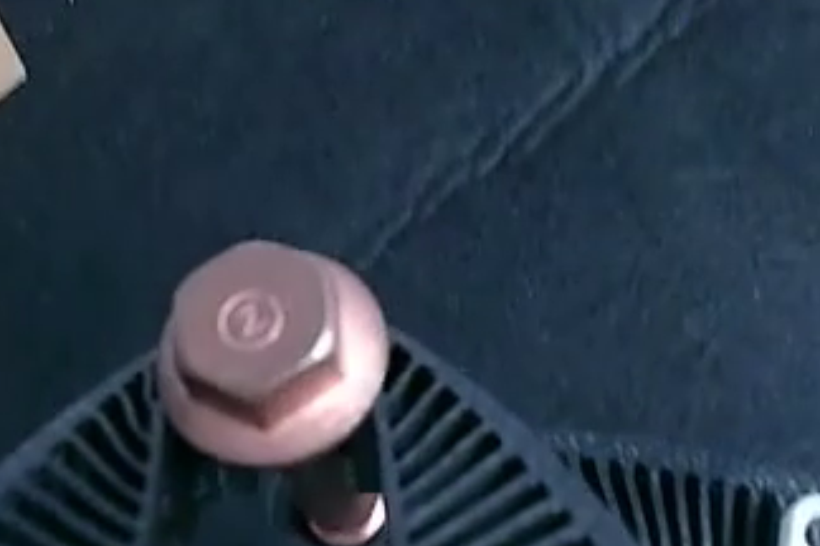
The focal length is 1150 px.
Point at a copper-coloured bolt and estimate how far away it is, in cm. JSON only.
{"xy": [274, 342], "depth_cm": 10.7}
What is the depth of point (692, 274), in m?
0.300
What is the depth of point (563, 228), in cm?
30.3
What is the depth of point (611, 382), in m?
0.285
